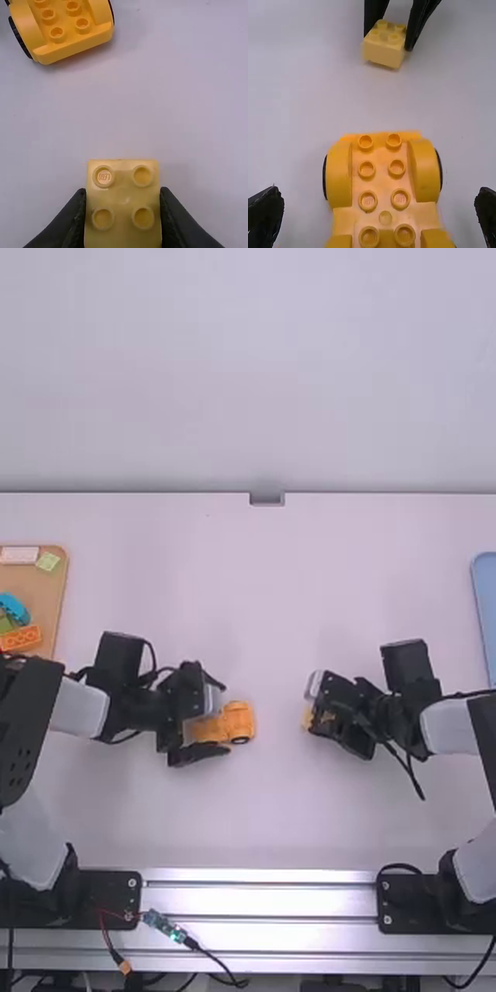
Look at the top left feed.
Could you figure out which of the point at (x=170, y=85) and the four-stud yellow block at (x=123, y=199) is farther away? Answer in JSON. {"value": "point at (x=170, y=85)"}
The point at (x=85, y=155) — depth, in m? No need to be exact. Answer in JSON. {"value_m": 0.12}
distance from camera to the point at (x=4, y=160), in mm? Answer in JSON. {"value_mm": 116}
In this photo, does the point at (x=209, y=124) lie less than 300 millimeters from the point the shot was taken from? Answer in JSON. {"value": true}
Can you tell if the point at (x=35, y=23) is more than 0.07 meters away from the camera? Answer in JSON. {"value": true}
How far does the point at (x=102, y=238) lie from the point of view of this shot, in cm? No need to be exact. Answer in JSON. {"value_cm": 8}
